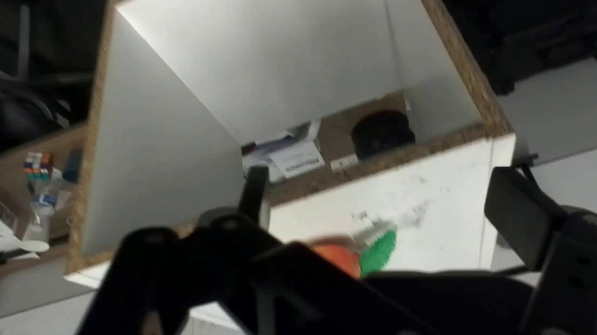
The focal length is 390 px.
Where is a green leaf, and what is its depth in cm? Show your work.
Pixel: (374, 258)
Edge pixels: (360, 271), (396, 238)
Size in pixels = sqrt((396 - 360)^2 + (271 - 238)^2) = 49 px
True size: about 3.9 cm
Distance = focal length * true size / size in pixels = 390 * 3.9 / 49 = 31.0 cm
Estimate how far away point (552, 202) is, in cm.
12.9
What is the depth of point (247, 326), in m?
0.106
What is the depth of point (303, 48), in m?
0.504
